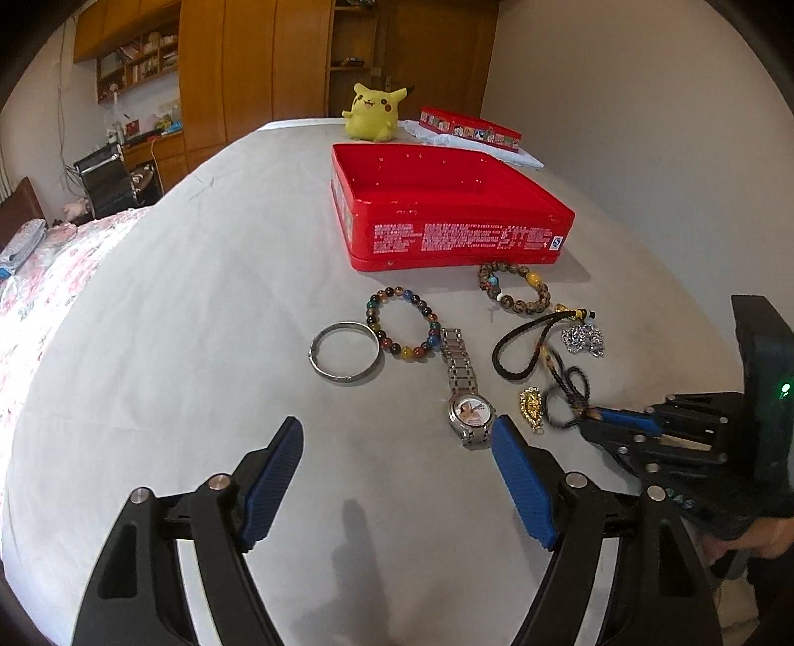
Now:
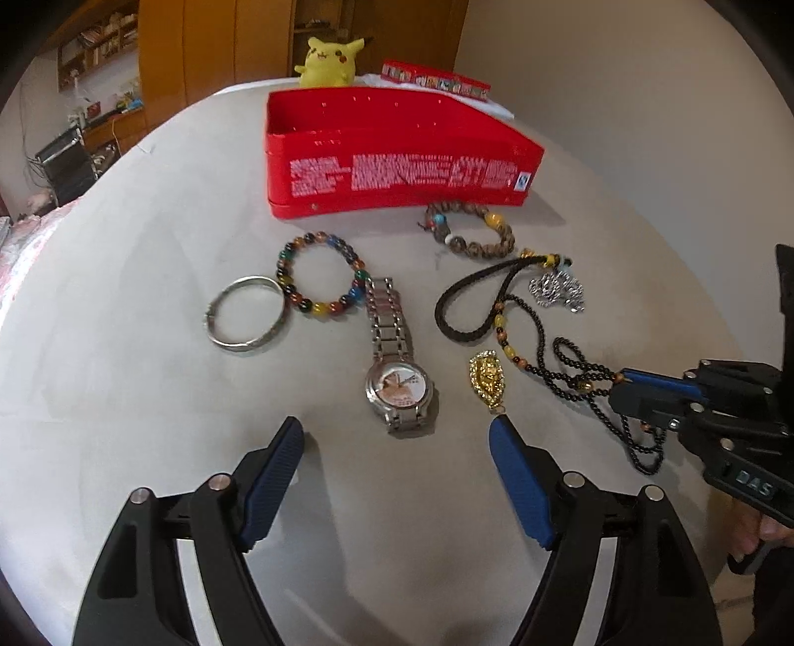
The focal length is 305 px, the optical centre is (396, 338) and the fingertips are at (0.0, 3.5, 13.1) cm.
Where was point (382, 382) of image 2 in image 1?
[460, 408]
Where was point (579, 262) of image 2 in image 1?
[601, 314]
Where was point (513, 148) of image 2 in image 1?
[550, 216]
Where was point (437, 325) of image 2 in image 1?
[494, 367]
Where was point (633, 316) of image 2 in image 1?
[644, 360]
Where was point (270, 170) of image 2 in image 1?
[354, 230]
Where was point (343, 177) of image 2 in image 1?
[415, 240]
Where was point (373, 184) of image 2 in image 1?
[439, 247]
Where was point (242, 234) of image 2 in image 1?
[327, 282]
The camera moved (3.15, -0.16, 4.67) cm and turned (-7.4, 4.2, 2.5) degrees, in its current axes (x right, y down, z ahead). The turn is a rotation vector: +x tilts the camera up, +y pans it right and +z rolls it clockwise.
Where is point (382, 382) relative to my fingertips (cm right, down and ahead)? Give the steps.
In image 1: (460, 408)
Lens distortion: small
With the camera's turn undone = (460, 408) rotated by (7.4, -4.2, -2.5) degrees = (438, 365)
Disparity in x = 438 - 382 = 56 px
Pixels from centre = 438 - 396 = 42 px
Depth = (focal length * move right - pixels from centre * move ahead) / disparity = (305 * 3.15 - 42 * 4.67) / 56 = (960.75 - 196.14) / 56 = 764.61 / 56 = 13.7 cm
Right of the camera = (x - centre x) * depth / focal length = (382 - 396) * 13.7 / 305 = -0.6 cm
Down from the camera = (y - centre y) * depth / focal length = (382 - 338) * 13.7 / 305 = 2.0 cm
Offset = (right, down, depth) - fingertips = (-0.6, 2.0, 13.7) - (0.0, 3.5, 13.1) = (-0.6, -1.5, 0.6) cm
Between the fingers? maybe
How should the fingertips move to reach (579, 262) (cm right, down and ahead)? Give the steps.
In image 1: (601, 314)
Lens distortion: too large to triangulate
Estimated depth ≈ 23.0 cm
Right of the camera ≈ 16.2 cm
Down from the camera ≈ -6.7 cm
Offset = (right, down, depth) - fingertips = (16.2, -6.7, 23.0) - (0.0, 3.5, 13.1) = (16.2, -10.2, 9.9) cm
Between the fingers? no
